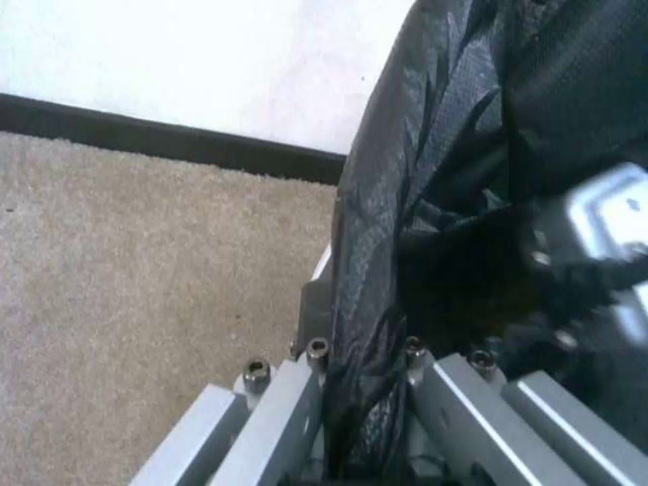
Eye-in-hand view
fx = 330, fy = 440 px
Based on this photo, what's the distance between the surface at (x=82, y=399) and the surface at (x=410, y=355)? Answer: 427 millimeters
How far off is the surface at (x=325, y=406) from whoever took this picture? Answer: 100 millimeters
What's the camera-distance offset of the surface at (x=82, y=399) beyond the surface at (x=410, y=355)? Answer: 275 millimeters
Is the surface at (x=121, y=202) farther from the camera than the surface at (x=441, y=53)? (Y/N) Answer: Y
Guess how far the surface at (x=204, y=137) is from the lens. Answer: 515 millimeters
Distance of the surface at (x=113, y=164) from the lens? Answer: 514 millimeters
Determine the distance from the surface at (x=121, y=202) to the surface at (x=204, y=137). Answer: 144 millimeters
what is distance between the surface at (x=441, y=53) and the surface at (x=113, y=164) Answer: 549 millimeters
